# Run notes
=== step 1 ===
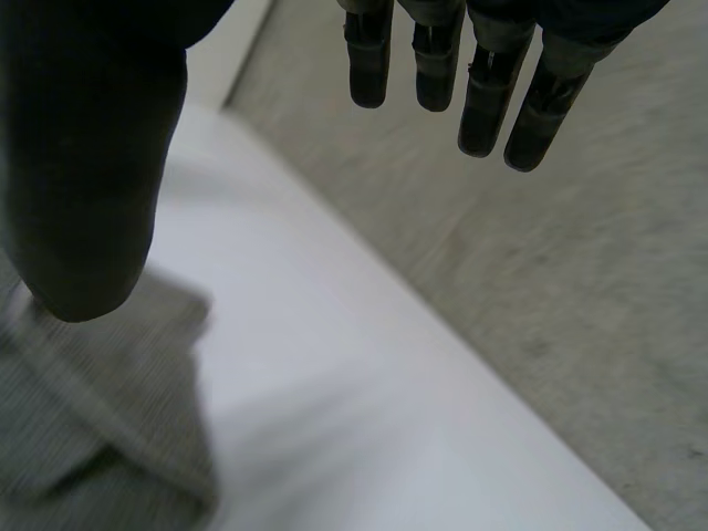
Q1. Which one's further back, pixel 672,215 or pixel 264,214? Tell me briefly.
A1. That's pixel 264,214.

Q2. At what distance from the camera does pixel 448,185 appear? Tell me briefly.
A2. I'd say 667 millimetres.

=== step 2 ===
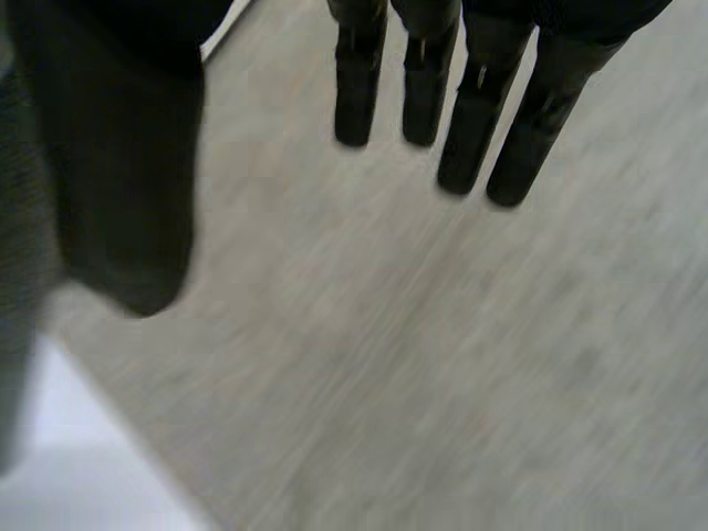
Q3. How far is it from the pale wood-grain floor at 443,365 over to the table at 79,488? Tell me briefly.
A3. About 415 millimetres.

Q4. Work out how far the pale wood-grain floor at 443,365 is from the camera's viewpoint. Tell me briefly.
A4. About 481 millimetres from the camera.

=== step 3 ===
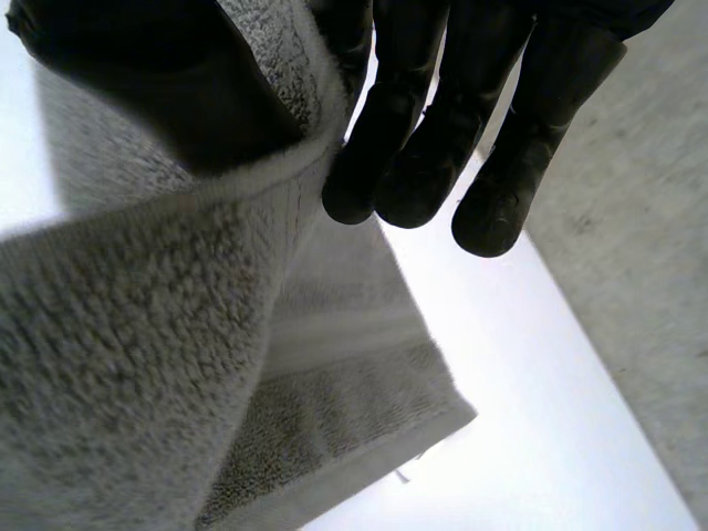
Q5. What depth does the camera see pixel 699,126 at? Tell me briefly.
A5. I'd say 495 millimetres.

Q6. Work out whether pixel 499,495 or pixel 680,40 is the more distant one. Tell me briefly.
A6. Pixel 680,40 is the more distant one.

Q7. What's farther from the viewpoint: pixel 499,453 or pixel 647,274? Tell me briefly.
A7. The farther one is pixel 647,274.

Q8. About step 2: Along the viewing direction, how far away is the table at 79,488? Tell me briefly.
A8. Approximately 463 millimetres.

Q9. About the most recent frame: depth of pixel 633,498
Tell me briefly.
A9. 448 millimetres, roughly.

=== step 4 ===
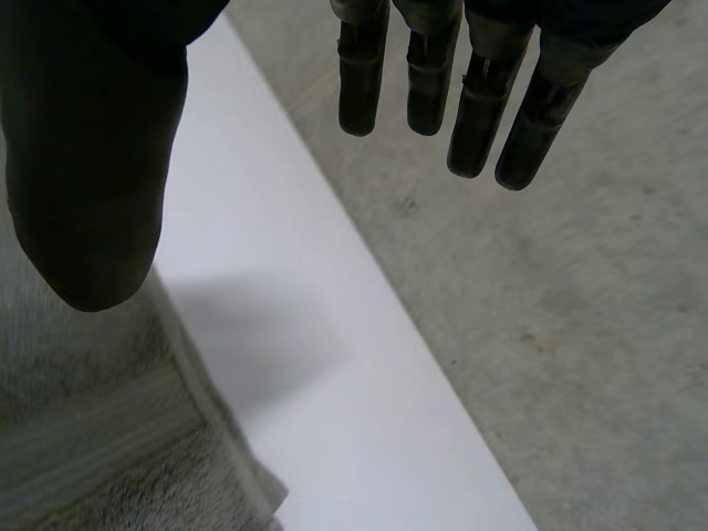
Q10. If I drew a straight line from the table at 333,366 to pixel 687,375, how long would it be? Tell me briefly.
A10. Looks like 352 millimetres.

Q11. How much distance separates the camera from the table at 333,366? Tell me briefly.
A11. It's 353 millimetres away.

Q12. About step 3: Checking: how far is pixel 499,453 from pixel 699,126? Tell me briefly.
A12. I'd say 444 millimetres.

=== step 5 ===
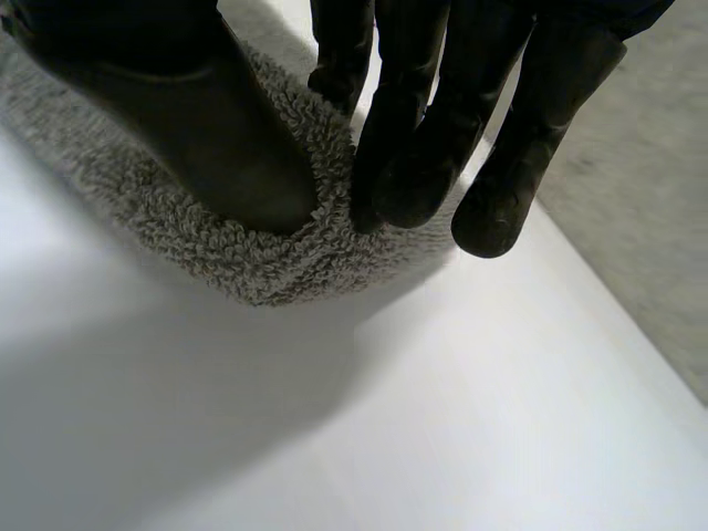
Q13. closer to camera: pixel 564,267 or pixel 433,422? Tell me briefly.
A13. Pixel 433,422 is closer.

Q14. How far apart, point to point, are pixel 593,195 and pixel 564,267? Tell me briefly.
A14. Around 131 millimetres.

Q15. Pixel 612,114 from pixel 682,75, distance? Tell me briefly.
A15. About 75 millimetres, straight-line.

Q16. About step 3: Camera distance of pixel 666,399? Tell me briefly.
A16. 517 millimetres or so.

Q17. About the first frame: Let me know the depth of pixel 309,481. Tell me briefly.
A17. Roughly 326 millimetres from the viewpoint.

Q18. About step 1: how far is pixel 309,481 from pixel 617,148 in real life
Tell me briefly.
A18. Looks like 519 millimetres.

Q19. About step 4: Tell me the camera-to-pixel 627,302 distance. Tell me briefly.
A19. Roughly 440 millimetres from the viewpoint.

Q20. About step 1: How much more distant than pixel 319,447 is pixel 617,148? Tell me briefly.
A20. About 180 millimetres further away.

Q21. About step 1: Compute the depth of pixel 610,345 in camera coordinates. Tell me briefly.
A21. The depth is 549 millimetres.

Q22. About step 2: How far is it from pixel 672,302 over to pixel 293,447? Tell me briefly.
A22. roughly 430 millimetres

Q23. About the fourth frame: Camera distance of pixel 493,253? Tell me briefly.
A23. It's roughly 495 millimetres from the lens.

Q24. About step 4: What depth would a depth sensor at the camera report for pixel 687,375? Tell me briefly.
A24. That's 422 millimetres.

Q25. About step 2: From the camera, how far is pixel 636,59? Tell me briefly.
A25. Pixel 636,59 sits about 515 millimetres away.

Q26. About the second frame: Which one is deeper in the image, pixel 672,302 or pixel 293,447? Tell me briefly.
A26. I'd go with pixel 293,447.

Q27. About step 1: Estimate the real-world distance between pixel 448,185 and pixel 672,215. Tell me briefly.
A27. It comes to 285 millimetres.

